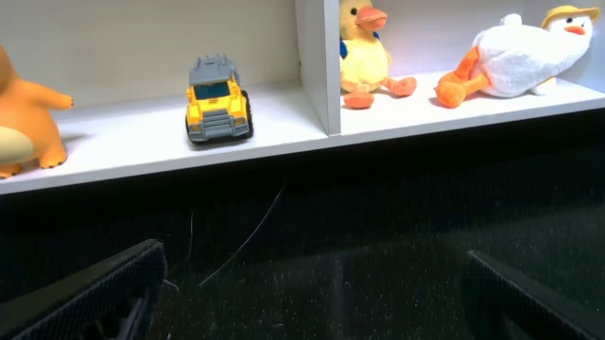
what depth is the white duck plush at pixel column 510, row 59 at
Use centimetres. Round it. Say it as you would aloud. thirty-one centimetres
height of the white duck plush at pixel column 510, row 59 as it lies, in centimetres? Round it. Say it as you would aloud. seven centimetres
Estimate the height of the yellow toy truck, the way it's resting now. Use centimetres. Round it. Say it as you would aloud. seven centimetres
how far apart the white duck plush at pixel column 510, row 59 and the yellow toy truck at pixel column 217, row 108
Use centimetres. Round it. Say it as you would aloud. thirty centimetres
